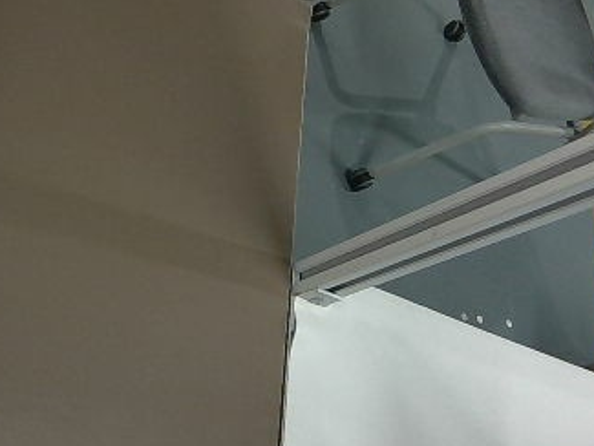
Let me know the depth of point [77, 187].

The image puts point [77, 187] at a depth of 606mm.

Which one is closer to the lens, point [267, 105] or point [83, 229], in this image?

Looking at point [267, 105] and point [83, 229], what sits nearer the lens is point [83, 229].

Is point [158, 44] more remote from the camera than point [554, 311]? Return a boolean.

false

